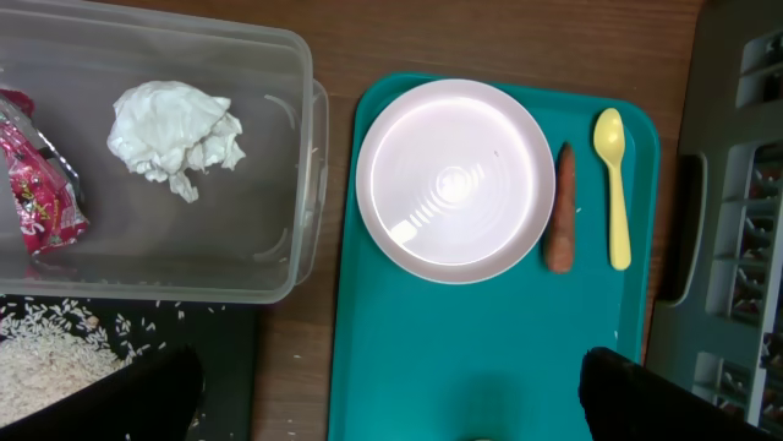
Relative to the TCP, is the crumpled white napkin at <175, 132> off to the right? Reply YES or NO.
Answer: NO.
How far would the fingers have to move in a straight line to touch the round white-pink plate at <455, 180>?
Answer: 30.2 cm.
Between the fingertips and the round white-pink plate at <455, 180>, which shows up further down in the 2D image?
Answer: The fingertips.
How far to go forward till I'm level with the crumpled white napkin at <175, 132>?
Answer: 23.9 cm.
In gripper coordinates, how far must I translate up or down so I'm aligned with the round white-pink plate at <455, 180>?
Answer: Down 6.1 cm.
